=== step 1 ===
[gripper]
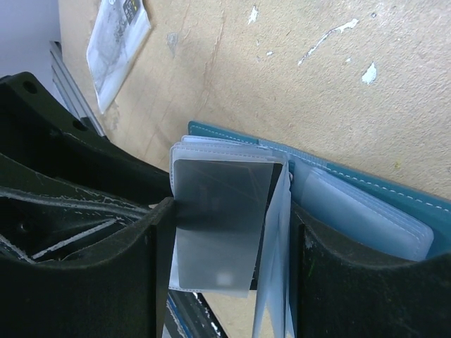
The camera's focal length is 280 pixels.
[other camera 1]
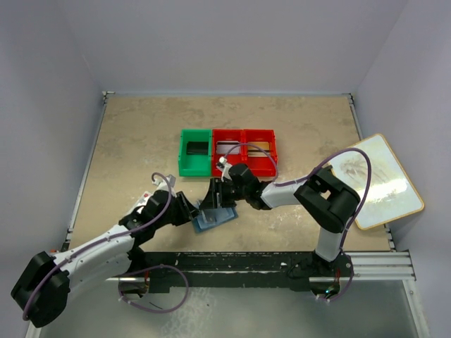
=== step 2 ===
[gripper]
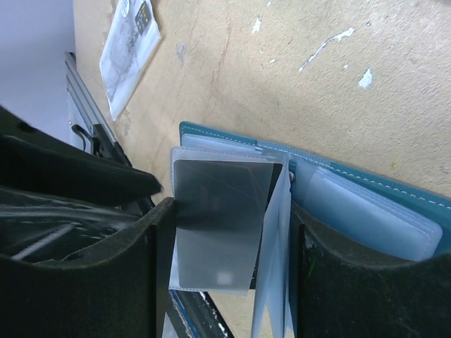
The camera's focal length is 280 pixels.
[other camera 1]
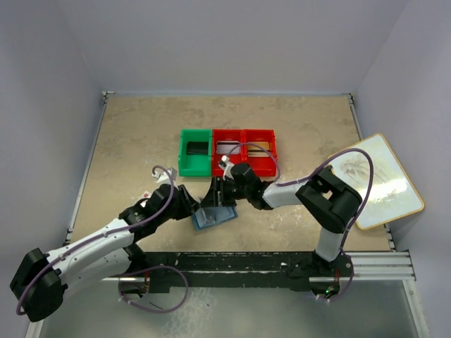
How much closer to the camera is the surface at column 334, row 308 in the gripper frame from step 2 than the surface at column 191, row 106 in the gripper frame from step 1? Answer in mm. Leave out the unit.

138

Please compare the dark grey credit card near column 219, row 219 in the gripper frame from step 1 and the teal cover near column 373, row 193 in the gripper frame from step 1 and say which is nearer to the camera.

teal cover

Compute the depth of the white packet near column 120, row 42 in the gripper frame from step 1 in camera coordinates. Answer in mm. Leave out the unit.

262

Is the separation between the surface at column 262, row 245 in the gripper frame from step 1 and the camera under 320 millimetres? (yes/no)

Yes.

